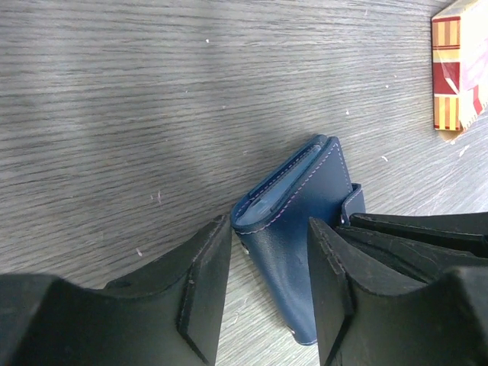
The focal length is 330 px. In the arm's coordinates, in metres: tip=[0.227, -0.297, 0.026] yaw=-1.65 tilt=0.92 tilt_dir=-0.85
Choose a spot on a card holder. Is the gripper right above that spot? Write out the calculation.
Card holder: at (307, 190)
Where the gripper would land: (265, 224)
Error right in the image ≈ 0.022 m
Error up in the image ≈ 0.013 m
Image right, in the arm's axes = (cos(yaw), sin(yaw)) = (cos(-1.65), sin(-1.65)) = (-0.079, -0.997)
Image up, in the arm's axes = (-sin(yaw), cos(yaw)) = (0.997, -0.079)
Move = error right · image right + error up · image up = 0.022 · (-0.079, -0.997) + 0.013 · (0.997, -0.079) = (0.011, -0.023) m
New position = tip + move = (0.227, -0.297) + (0.011, -0.023) = (0.238, -0.320) m
Length of the move = √(0.011² + (-0.023)²) = 0.025 m
Lined up (within 0.02 m)? 0.025 ≥ 0.02, so no
